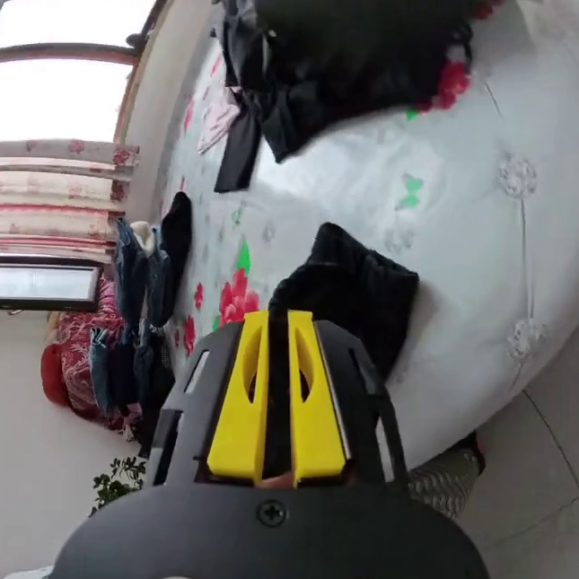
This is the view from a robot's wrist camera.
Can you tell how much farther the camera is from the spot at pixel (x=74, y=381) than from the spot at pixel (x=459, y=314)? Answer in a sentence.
That's about 35.3 in.
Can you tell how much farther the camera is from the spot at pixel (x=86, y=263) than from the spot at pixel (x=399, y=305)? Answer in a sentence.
That's about 57.9 in.
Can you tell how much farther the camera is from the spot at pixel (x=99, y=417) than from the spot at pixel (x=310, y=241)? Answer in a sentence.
That's about 37.1 in.
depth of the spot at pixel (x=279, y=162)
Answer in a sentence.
I'd say 15.6 in.
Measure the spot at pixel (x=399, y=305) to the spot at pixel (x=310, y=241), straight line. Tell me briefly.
Looks like 6.1 in.
